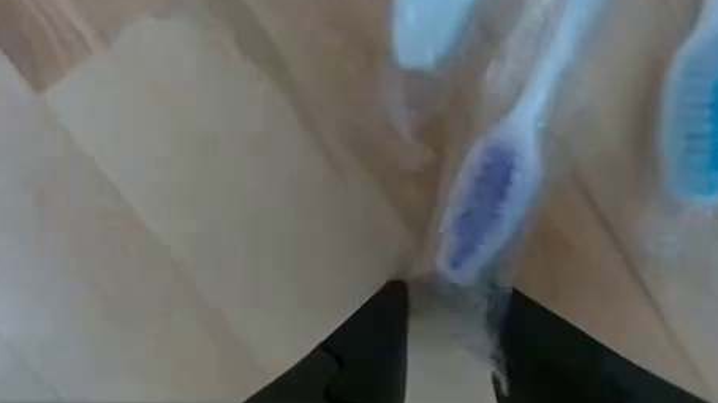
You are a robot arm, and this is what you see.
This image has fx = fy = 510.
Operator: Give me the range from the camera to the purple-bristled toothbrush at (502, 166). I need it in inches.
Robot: 3.6 inches.
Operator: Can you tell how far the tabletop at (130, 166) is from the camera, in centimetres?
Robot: 10.6 centimetres.
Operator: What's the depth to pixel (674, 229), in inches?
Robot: 3.9 inches.
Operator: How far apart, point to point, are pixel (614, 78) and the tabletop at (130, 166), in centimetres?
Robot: 9.6 centimetres.
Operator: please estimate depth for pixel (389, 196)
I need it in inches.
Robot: 4.0 inches.
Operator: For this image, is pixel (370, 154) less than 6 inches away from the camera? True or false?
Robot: True.
